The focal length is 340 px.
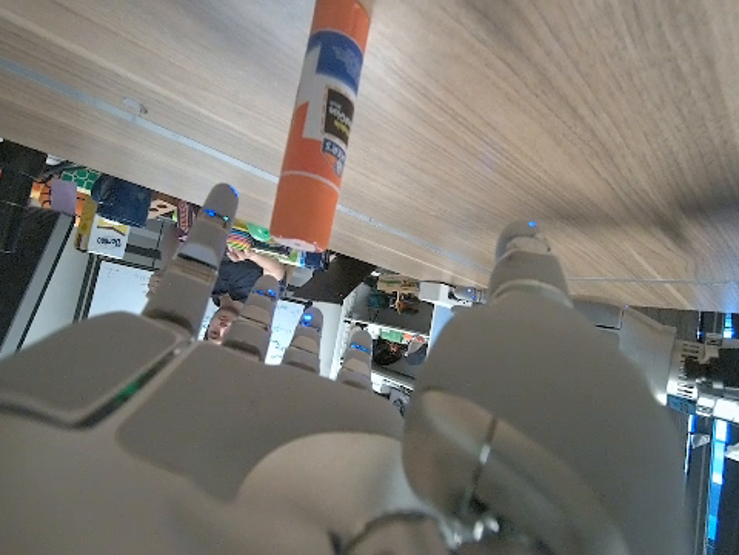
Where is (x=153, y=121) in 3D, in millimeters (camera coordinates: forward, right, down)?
(325, -197, -132)

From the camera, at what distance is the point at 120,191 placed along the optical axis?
663 millimetres

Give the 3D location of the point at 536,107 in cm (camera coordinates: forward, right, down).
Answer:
(19.6, 9.5, -8.9)

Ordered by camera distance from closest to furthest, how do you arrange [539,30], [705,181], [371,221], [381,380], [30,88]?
[539,30]
[705,181]
[30,88]
[371,221]
[381,380]

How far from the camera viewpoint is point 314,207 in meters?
0.147

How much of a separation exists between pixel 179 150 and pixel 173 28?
0.204 m

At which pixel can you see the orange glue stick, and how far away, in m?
[321,119], 0.149 m

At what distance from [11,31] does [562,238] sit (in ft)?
1.613

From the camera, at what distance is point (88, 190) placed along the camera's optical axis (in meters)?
0.742

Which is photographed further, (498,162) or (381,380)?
(381,380)

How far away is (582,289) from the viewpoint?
23.58 inches

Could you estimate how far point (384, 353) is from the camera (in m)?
2.103

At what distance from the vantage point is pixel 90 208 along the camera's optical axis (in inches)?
31.32

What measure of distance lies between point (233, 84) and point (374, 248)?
1.403 ft

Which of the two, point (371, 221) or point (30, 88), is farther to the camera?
point (371, 221)

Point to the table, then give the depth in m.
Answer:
(618, 139), 0.206 m

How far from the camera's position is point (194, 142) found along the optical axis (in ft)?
1.161

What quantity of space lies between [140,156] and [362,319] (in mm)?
1878

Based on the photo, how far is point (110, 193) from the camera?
0.657 m
